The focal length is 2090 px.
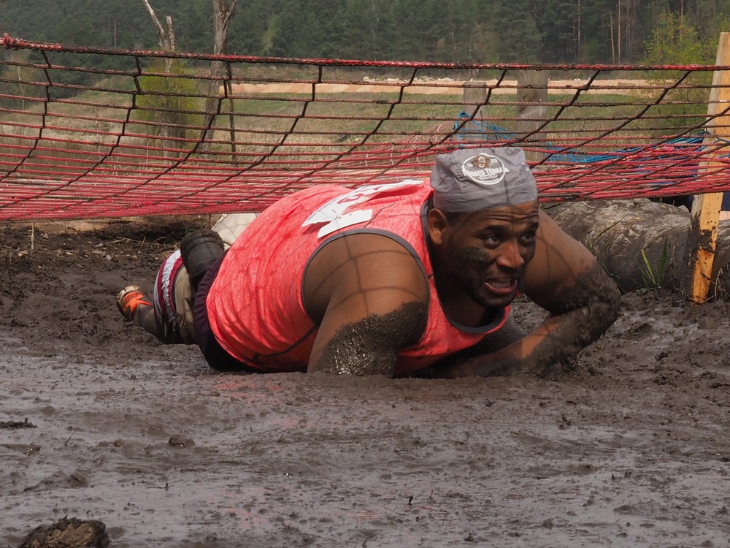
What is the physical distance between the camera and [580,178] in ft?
36.3

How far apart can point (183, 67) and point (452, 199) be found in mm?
33167

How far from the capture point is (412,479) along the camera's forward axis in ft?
14.7

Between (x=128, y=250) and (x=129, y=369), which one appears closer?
(x=129, y=369)

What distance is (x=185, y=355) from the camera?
919 cm

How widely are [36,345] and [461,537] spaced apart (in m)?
6.02

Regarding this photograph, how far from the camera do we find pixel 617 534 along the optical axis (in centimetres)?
381

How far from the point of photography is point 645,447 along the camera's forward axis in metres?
5.07

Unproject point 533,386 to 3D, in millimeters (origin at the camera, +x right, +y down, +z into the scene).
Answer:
(539, 359, 6695)

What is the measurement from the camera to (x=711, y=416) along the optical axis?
5.82 meters

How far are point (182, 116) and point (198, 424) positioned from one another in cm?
2609

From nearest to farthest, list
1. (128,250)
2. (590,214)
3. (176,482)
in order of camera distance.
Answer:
(176,482), (590,214), (128,250)

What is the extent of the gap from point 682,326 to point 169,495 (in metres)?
6.77

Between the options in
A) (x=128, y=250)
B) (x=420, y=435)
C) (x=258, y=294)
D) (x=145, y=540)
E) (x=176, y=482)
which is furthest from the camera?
(x=128, y=250)

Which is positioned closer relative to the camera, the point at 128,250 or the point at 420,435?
the point at 420,435

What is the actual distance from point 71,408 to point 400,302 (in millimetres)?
1104

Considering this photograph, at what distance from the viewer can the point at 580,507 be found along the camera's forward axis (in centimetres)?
409

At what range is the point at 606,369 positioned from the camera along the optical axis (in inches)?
337

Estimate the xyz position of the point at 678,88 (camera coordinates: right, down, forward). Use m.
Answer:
(1.12, -0.67, 7.49)

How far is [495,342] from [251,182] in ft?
9.66

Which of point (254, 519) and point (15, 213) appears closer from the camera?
point (254, 519)

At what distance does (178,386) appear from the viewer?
678 cm

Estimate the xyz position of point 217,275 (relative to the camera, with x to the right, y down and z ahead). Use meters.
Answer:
(-0.57, 0.00, 8.05)
